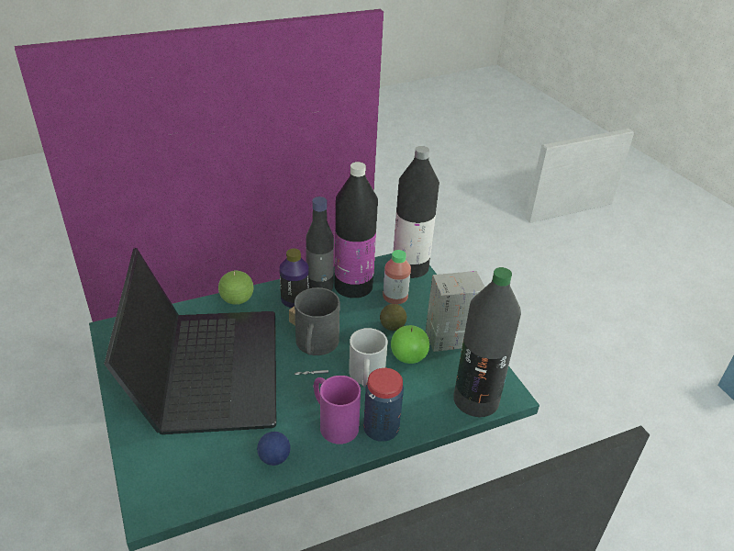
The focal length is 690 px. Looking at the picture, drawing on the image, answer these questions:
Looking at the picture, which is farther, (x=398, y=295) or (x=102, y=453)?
(x=102, y=453)

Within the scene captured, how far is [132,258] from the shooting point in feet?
4.323

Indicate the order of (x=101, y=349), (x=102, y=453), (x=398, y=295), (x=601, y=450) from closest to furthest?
(x=601, y=450) → (x=101, y=349) → (x=398, y=295) → (x=102, y=453)

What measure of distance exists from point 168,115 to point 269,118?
0.235 meters

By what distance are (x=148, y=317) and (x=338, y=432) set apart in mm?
422

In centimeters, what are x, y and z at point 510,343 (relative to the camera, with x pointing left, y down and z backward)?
(-24.7, 11.7, -119.1)

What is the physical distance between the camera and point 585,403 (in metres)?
2.175

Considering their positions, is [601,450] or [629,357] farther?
[629,357]

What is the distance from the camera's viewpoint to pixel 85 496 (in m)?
1.852

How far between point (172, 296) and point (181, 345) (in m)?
0.490

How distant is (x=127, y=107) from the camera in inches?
59.05

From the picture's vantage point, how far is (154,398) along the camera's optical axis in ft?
4.058

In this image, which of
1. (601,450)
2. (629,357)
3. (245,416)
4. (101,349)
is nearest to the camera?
(601,450)

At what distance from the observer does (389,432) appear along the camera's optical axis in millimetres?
1225

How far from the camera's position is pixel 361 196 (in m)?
1.393

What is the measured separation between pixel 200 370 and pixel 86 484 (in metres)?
0.794

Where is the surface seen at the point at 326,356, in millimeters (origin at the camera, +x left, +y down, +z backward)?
(83, 164, -1400)

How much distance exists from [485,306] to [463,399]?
0.223 meters

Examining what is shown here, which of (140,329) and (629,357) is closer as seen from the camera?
(140,329)

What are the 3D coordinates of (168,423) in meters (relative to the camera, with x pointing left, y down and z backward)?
(0.355, 0.265, -1.240)

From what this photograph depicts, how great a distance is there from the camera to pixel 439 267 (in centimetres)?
268.1

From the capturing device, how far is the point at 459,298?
1.342 metres

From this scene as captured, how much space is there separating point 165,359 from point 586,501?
79.8 cm
